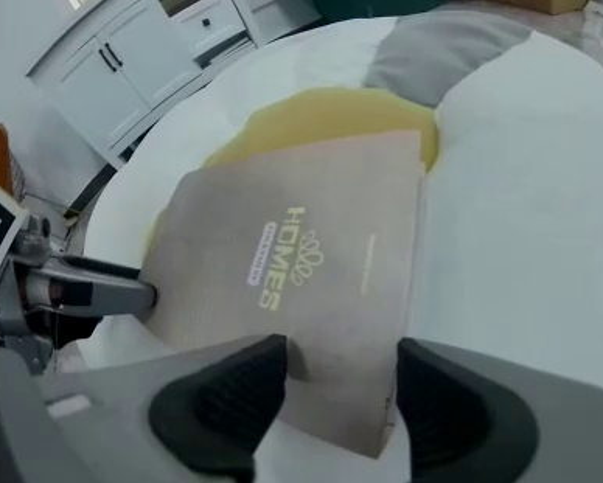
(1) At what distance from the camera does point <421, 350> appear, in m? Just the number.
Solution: 0.073
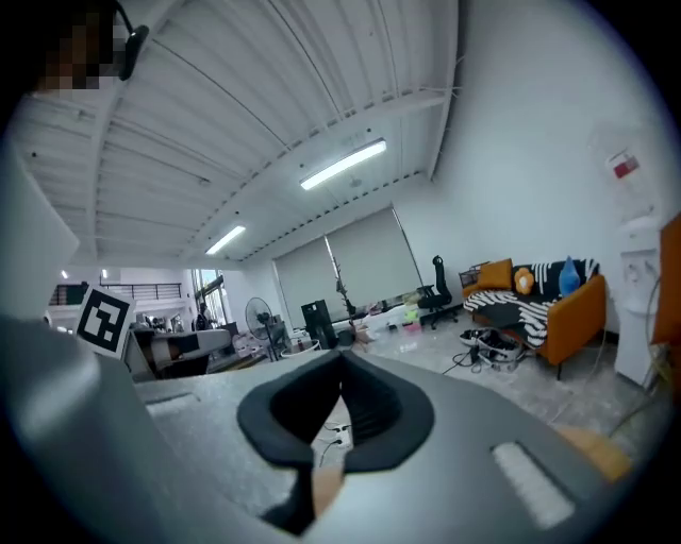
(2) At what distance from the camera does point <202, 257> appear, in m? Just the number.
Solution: 3.382
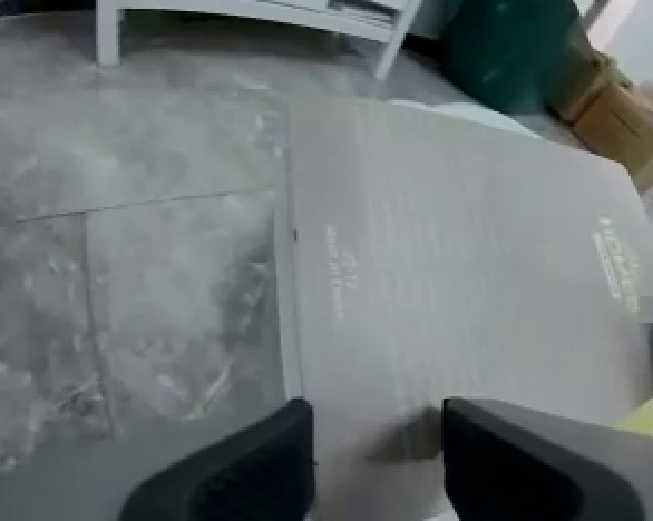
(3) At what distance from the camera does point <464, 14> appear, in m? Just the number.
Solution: 1.169
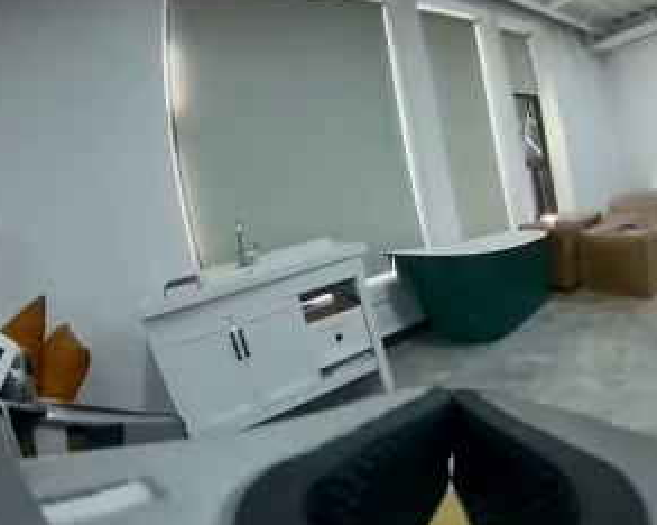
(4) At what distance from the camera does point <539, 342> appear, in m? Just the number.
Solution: 1.609
